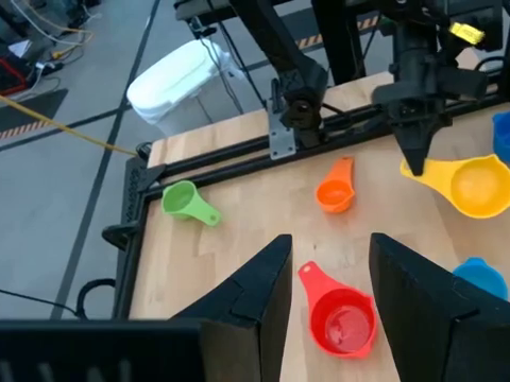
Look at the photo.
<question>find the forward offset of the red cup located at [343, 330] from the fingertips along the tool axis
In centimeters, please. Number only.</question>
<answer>27.8</answer>
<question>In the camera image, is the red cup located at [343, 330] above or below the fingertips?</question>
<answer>Below.</answer>
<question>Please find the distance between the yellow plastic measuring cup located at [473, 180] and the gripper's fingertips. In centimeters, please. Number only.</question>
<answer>37.9</answer>
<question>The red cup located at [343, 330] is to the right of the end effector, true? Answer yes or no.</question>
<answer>Yes.</answer>
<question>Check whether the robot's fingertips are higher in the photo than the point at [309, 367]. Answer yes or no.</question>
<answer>Yes.</answer>
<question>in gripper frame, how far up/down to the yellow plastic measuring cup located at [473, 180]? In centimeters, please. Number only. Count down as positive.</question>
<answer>7.5</answer>
